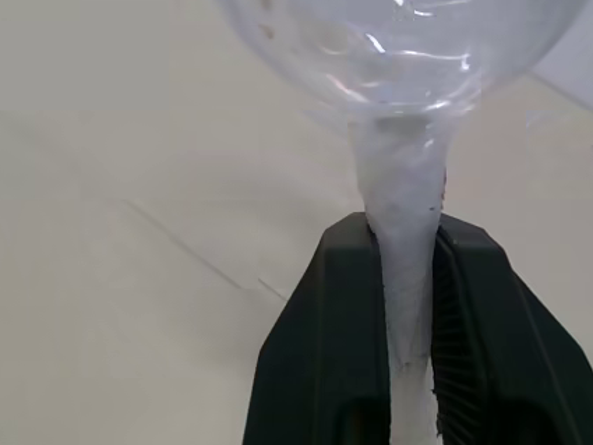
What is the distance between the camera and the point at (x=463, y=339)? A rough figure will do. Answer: 7 cm
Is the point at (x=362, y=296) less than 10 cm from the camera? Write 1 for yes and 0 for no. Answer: 1
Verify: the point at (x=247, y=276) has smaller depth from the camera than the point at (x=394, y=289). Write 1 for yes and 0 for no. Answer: 0
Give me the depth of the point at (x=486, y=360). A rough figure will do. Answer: 6 cm
